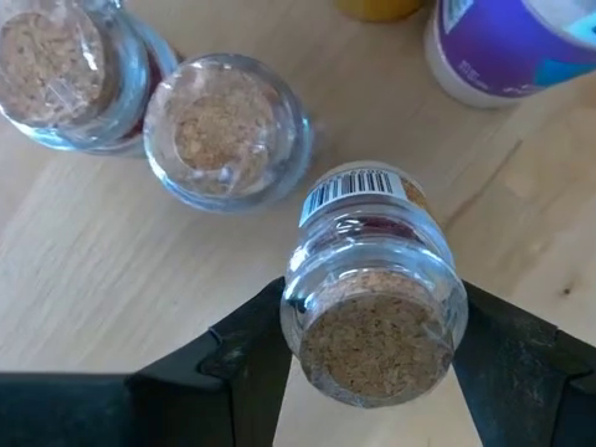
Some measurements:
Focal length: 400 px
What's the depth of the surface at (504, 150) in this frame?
Roughly 180 millimeters.
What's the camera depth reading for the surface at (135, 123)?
Roughly 104 millimeters.
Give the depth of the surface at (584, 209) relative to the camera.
Roughly 180 millimeters.
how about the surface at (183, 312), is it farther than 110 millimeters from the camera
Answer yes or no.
Yes.
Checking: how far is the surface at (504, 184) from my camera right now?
Roughly 182 millimeters.
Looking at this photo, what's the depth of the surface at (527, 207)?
Roughly 183 millimeters.
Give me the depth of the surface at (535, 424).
Roughly 61 millimeters.
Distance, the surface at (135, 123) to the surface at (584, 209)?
Roughly 193 millimeters.
